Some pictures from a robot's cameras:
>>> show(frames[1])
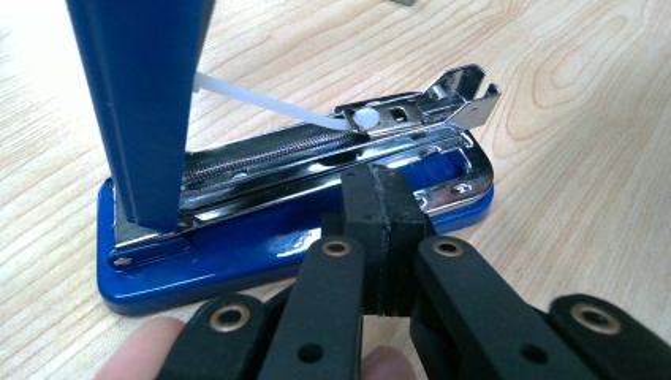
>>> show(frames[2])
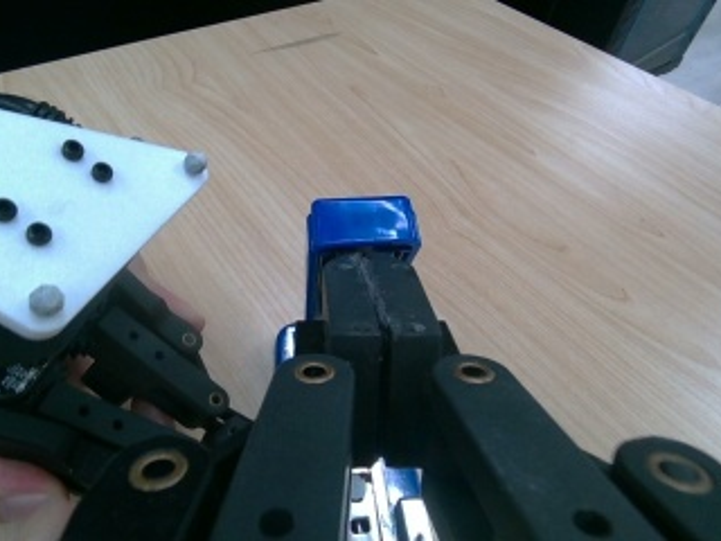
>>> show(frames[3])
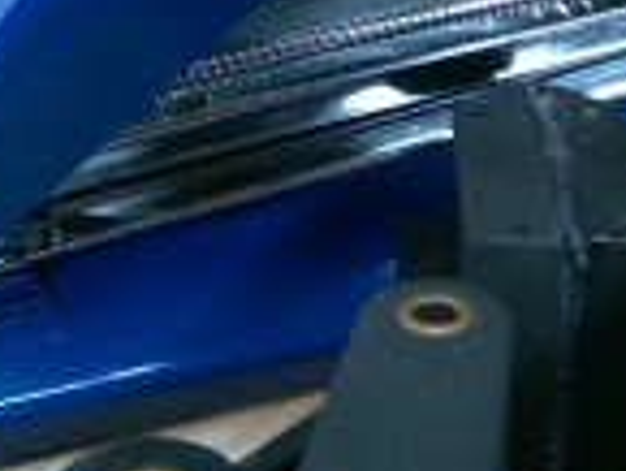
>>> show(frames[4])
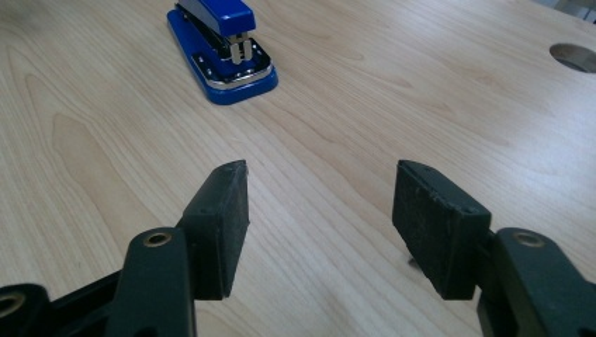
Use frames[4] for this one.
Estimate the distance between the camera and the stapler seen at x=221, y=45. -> 22 cm
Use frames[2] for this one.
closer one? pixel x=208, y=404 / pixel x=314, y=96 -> pixel x=208, y=404
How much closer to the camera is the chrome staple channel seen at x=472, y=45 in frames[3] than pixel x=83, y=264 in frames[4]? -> 5 cm
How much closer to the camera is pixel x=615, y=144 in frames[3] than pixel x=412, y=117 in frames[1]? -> 3 cm
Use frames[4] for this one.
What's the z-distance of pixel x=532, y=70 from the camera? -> 27 cm
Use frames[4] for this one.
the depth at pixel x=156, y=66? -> 25 cm
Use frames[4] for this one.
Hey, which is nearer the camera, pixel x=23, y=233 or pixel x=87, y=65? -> pixel x=23, y=233
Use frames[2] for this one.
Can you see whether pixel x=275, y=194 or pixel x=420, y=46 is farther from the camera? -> pixel x=420, y=46
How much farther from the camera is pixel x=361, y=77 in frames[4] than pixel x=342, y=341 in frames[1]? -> 21 cm
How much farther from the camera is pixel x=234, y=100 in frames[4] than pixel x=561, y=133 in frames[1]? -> 7 cm
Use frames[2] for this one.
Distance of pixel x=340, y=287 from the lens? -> 9 cm
